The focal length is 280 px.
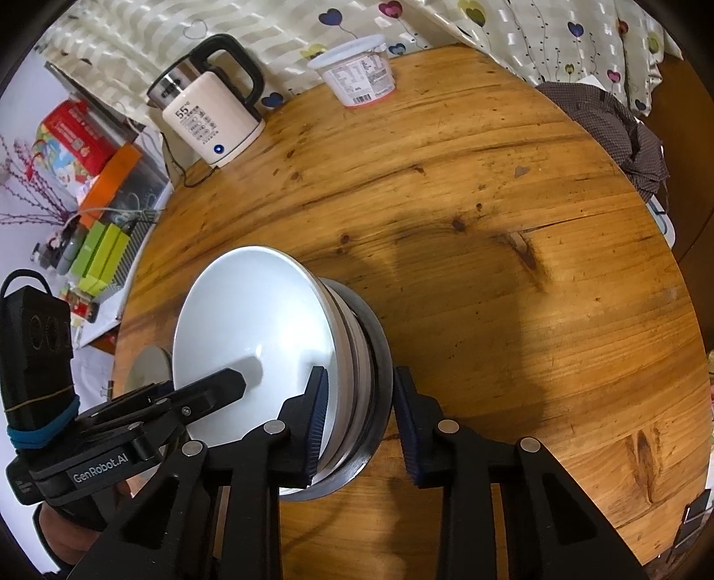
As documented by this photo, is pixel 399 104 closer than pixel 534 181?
No

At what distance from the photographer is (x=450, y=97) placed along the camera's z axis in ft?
0.829

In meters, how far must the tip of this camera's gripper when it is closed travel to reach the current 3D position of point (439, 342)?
0.056

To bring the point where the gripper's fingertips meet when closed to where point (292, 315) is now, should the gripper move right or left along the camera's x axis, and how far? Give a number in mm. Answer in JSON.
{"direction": "left", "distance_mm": 36}

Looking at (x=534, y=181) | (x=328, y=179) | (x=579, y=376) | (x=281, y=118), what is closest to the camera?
(x=579, y=376)

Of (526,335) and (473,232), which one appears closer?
(526,335)

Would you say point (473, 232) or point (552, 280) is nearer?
point (552, 280)

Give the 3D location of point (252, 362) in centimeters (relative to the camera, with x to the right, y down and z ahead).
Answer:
(-6.2, 3.6, 15.5)

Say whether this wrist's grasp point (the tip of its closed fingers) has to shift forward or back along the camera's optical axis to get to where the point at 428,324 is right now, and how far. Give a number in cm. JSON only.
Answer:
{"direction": "forward", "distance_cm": 3.3}

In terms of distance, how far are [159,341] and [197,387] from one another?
25.0 cm

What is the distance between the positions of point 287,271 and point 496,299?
0.390ft

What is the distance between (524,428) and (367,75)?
0.401 meters

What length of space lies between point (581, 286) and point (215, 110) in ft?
1.811

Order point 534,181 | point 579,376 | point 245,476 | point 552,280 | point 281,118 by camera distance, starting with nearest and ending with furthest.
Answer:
point 245,476 → point 579,376 → point 552,280 → point 534,181 → point 281,118

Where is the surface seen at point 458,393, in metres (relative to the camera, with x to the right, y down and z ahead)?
(0.056, 0.050, 0.138)

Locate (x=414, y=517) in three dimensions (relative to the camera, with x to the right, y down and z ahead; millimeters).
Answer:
(33, 120, 117)

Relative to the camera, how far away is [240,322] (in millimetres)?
148

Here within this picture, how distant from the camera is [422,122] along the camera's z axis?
0.247m

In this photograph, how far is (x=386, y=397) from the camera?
0.374 feet

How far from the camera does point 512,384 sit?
0.127 metres

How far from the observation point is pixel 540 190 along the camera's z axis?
0.161 m

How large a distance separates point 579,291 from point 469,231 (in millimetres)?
86

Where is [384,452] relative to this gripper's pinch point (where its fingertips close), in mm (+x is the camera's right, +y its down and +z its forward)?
(15, 50, 12)

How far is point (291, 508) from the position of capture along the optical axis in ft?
0.478

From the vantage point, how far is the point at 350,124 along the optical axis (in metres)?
0.303

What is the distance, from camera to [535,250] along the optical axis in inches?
5.85

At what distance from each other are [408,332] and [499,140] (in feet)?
0.649
